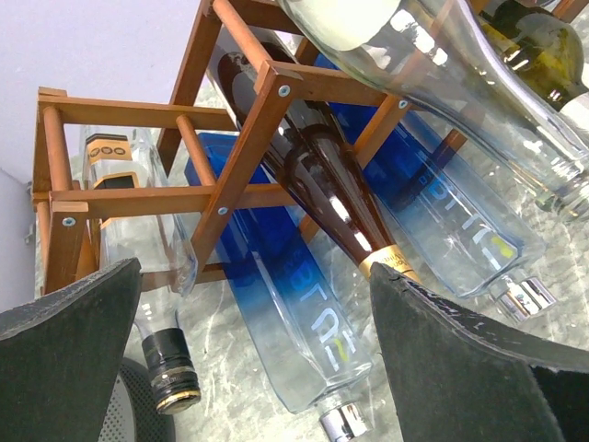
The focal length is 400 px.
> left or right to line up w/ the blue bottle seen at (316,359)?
right
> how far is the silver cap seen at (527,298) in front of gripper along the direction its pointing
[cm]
5.0 centimetres
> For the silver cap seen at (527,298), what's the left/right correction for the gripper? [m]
0.180 metres right
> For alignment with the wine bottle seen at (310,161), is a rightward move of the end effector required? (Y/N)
Y
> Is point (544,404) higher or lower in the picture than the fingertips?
lower
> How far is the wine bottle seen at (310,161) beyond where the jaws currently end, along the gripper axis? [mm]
137 millimetres
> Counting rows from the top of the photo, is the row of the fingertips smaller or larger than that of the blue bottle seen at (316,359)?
smaller
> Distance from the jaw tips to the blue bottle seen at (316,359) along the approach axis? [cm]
2.3 centimetres
